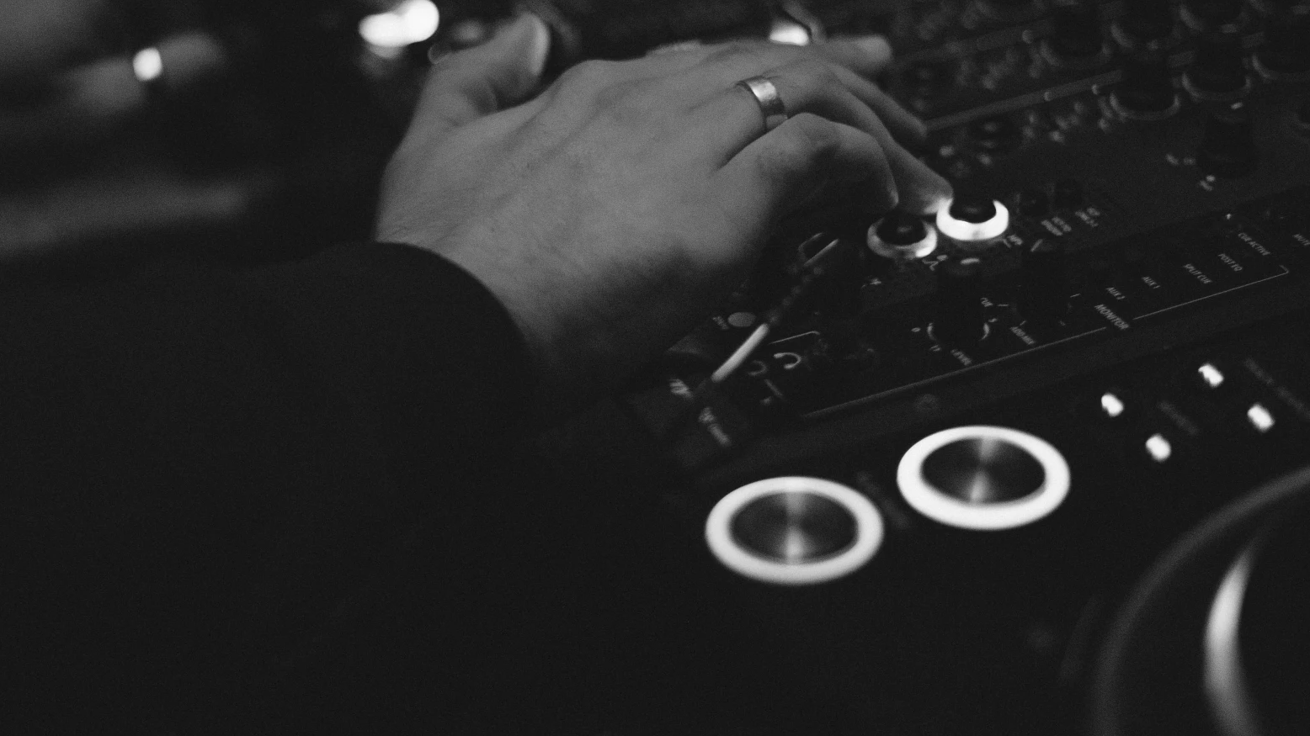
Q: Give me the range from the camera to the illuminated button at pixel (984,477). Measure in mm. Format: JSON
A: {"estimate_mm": 556}
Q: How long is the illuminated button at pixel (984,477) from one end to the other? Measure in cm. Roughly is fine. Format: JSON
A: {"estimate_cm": 3}
